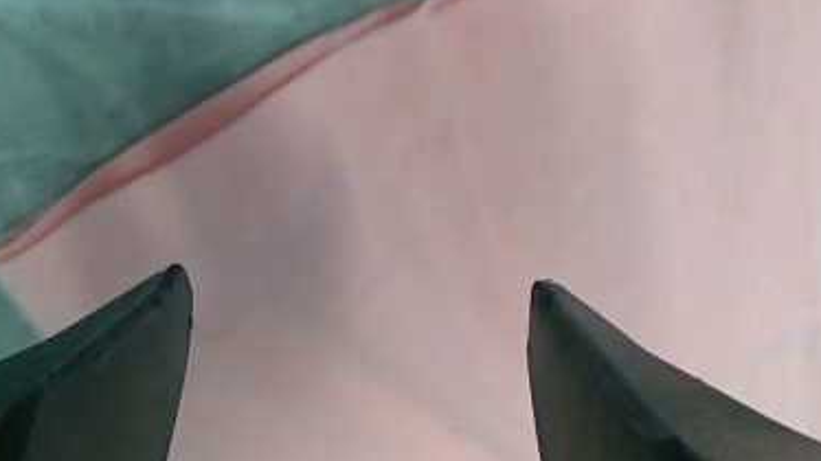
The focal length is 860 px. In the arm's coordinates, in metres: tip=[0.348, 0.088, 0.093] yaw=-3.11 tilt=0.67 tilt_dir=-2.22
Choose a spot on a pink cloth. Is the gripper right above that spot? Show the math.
Pink cloth: pixel (714, 106)
Spot straight below the gripper: (232, 162)
Error right in the image: about 0.157 m
Error up in the image: about -0.004 m
Image right, in the arm's axes = (cos(yaw), sin(yaw)) = (cos(-3.11), sin(-3.11)) = (-1.000, -0.032)
Image up, in the arm's axes = (-sin(yaw), cos(yaw)) = (0.032, -1.000)
Move = error right * image right + error up * image up = 0.157 * (-1.000, -0.032) + (-0.004) * (0.032, -1.000) = (-0.157, -0.001) m
Goal = tip + move = (0.348, 0.088) + (-0.157, -0.001) = (0.191, 0.087) m
Distance to move = sqrt((-0.157)^2 + (-0.001)^2) = 0.157 m
Lined up (within 0.02 m)? 0.157 >= 0.02, so no
